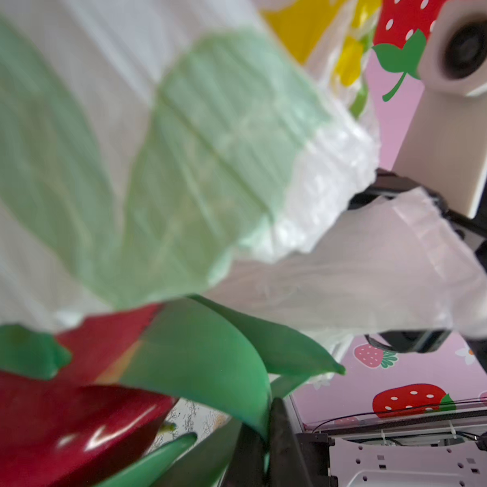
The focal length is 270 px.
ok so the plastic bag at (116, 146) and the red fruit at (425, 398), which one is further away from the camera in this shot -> The red fruit.
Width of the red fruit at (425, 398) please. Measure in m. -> My estimate is 0.076 m.
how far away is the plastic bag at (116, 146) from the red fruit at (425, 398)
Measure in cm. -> 80.6 cm
